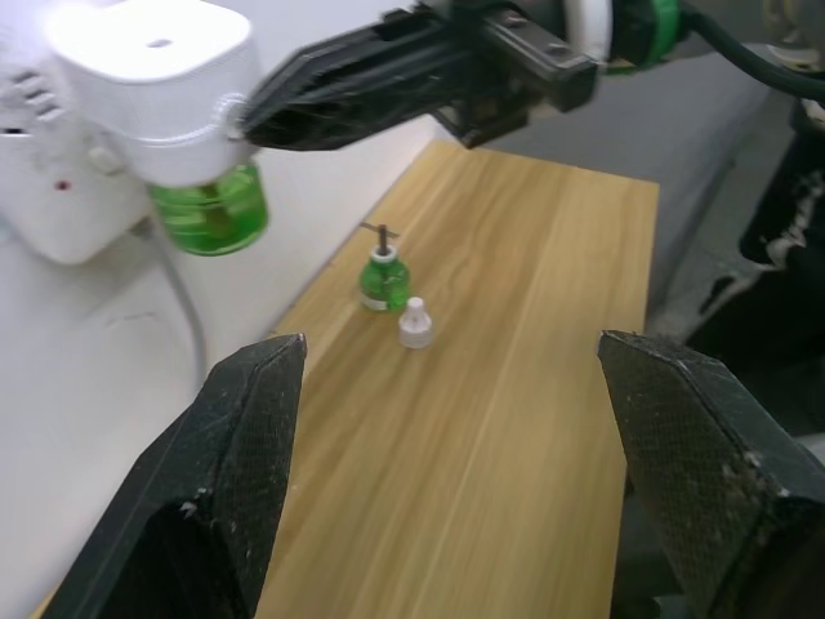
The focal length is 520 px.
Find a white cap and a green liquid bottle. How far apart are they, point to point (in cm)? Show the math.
White cap: at (415, 324), depth ≈ 41.2 cm
Green liquid bottle: at (210, 205), depth ≈ 20.0 cm
Difference in the image plane ≈ 9.8 cm
Depth difference = 41.2 − 20.0 = 21.2 cm
Distance = √(difference in the image plane² + depth difference²) = √(9.8² + 21.2²) = 23.4 cm
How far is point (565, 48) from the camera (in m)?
0.145
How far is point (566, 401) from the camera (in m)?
0.381
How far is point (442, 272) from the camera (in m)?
0.493
